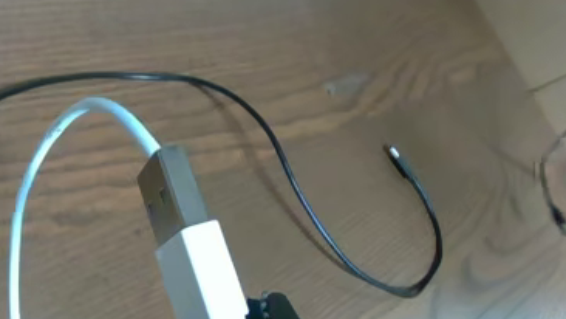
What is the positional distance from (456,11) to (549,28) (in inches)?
6.35

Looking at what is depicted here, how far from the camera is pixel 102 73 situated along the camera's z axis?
1.157ft

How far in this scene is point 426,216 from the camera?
546 millimetres

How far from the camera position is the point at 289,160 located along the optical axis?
44.5 centimetres

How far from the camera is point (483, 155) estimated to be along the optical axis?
68.7 centimetres

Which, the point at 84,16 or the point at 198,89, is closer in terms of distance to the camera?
the point at 84,16

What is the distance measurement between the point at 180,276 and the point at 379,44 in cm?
59.0

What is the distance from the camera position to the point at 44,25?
338mm

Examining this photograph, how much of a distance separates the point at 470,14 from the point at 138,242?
2.490 ft

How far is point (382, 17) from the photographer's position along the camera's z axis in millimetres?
668

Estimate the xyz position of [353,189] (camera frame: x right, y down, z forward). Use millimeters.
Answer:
(65, 28, 484)

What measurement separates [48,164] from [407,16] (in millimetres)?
563

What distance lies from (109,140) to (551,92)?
31.71 inches

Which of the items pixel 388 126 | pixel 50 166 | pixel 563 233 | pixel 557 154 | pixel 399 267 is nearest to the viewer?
pixel 50 166

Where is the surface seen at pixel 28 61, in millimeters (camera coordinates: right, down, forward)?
(-170, -65, 320)

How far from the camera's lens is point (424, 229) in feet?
1.750

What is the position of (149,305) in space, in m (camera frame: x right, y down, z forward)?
(-0.084, 0.091, 0.311)

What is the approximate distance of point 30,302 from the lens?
266 mm

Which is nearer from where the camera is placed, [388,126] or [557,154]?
[388,126]

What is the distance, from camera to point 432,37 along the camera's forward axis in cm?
74.1

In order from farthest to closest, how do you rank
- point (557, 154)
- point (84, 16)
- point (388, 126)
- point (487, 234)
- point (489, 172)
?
point (557, 154) > point (489, 172) > point (487, 234) > point (388, 126) > point (84, 16)

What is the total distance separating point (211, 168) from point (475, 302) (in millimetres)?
329
